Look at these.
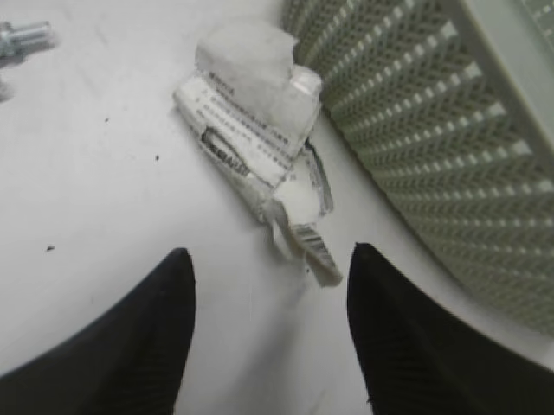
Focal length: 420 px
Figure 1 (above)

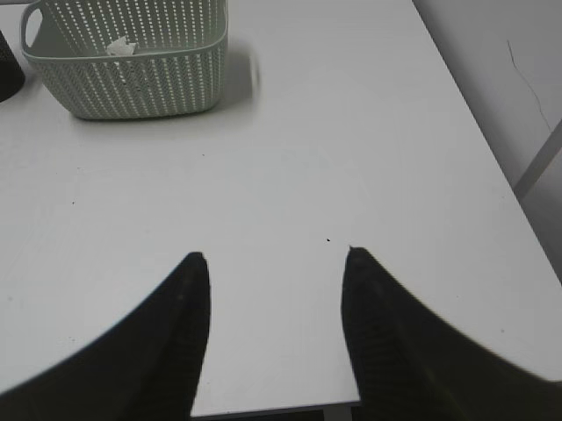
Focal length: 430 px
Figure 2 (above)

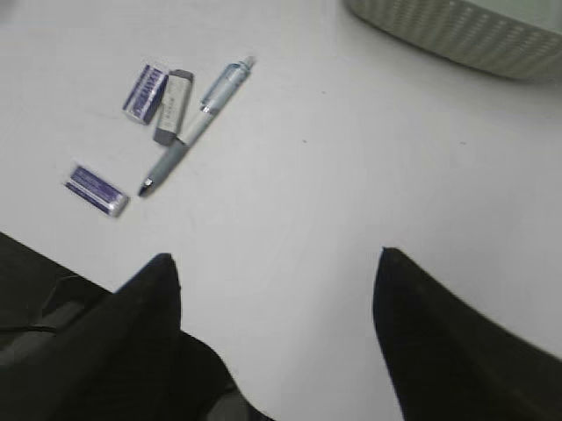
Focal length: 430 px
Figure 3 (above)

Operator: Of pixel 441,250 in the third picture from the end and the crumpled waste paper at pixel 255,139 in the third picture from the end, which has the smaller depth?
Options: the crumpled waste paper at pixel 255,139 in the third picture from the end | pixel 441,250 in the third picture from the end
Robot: the crumpled waste paper at pixel 255,139 in the third picture from the end
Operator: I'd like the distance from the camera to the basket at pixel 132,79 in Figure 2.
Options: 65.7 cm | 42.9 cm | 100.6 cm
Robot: 42.9 cm
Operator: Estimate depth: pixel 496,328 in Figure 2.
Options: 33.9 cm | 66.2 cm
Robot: 33.9 cm
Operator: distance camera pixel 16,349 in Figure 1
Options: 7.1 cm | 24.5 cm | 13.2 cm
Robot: 13.2 cm
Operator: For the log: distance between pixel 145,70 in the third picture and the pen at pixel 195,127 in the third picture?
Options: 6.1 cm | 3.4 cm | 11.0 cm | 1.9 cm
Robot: 6.1 cm
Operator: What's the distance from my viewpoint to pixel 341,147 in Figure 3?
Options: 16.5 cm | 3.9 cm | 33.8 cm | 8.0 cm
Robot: 33.8 cm
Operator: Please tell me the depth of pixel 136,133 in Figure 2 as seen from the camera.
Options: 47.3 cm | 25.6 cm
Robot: 47.3 cm
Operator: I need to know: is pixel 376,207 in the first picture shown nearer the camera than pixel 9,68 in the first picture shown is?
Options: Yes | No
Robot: No
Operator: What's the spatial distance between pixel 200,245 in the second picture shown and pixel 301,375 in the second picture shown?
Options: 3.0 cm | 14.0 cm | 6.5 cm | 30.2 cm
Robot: 14.0 cm
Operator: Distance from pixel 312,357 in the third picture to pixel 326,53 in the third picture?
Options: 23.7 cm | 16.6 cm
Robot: 23.7 cm
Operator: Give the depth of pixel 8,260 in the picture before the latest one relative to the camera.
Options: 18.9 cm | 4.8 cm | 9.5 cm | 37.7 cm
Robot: 37.7 cm
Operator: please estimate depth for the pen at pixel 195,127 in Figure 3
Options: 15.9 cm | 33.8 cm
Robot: 33.8 cm
